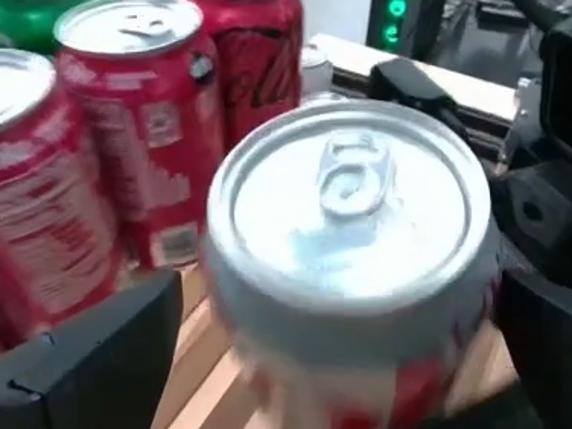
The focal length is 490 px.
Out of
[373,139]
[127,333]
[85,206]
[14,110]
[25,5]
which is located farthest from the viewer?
[25,5]

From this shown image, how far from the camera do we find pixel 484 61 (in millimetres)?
2169

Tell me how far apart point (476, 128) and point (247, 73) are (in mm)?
484

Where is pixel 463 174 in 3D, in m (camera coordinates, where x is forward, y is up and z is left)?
(0.094, 0.008, -0.034)

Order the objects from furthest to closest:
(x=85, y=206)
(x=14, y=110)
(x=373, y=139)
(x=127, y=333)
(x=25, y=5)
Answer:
(x=25, y=5), (x=85, y=206), (x=14, y=110), (x=373, y=139), (x=127, y=333)

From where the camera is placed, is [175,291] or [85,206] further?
[85,206]

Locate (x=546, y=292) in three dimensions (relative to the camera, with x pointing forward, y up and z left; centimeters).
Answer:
(9.0, -1.5, -4.8)

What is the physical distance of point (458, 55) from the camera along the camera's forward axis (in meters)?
2.18

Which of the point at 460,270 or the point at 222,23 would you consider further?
the point at 222,23

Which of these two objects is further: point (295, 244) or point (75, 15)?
point (75, 15)

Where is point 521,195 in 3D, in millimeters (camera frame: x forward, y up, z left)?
(158, 6, -77)

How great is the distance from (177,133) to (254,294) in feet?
0.41

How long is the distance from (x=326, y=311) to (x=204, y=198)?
0.16m

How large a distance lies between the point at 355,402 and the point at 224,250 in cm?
3.9

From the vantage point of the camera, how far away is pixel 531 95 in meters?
0.66

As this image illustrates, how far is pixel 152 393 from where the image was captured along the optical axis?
9.1cm

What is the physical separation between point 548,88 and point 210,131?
0.429ft

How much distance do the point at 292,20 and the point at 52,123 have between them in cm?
12.2

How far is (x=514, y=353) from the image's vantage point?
0.10m

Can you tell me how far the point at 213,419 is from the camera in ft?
0.69

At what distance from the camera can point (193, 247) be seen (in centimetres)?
25.0

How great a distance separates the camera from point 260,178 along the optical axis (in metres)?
0.10

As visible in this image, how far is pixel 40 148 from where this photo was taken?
156mm
